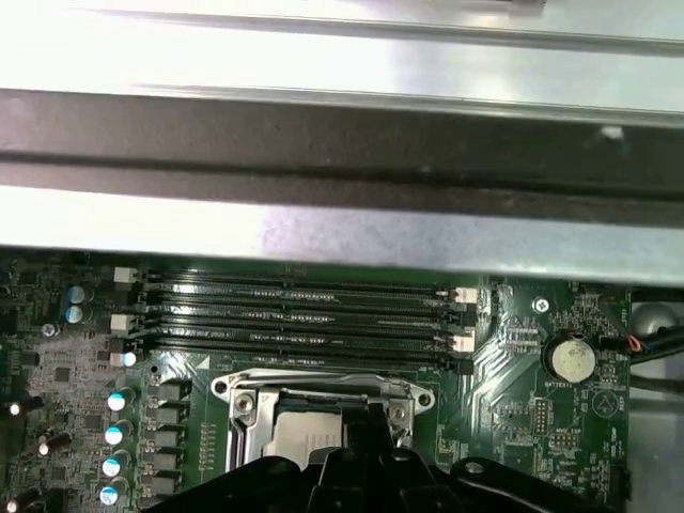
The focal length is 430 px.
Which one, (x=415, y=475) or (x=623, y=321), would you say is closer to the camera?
(x=415, y=475)

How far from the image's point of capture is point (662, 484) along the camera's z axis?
20.7 centimetres

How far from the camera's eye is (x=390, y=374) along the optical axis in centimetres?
19.5

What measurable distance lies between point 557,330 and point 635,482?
0.089 meters

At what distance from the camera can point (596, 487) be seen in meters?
0.194

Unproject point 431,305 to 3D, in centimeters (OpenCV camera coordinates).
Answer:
(4.2, 2.0, 19.4)

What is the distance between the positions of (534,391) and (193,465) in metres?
0.161

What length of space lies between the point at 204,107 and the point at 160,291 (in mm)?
163

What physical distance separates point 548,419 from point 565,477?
0.028 metres

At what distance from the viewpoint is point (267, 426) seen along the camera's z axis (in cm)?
18.8

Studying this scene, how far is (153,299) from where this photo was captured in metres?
0.193

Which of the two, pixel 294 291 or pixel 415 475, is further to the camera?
pixel 294 291

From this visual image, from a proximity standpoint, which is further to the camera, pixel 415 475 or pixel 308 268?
pixel 308 268

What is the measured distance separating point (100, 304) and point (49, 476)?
0.082 m

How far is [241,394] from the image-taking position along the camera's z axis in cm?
19.0

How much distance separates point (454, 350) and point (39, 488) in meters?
0.199

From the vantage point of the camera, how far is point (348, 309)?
7.69 inches

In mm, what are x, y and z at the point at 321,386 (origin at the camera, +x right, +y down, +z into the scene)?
(-8, 57, 193)

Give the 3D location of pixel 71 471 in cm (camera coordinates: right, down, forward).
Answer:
(-12.4, 9.7, 19.4)

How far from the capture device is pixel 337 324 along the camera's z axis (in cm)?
19.5

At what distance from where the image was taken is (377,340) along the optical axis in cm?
19.5
